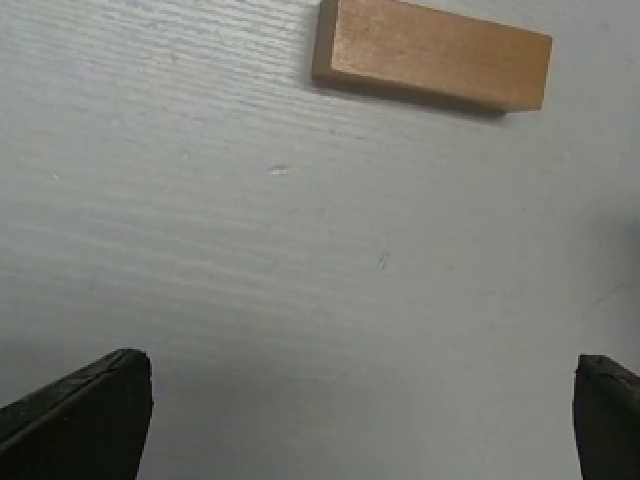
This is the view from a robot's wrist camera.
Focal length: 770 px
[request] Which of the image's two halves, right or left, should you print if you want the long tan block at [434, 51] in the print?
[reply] Right.
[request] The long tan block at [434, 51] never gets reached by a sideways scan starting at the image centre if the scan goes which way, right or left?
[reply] Left.
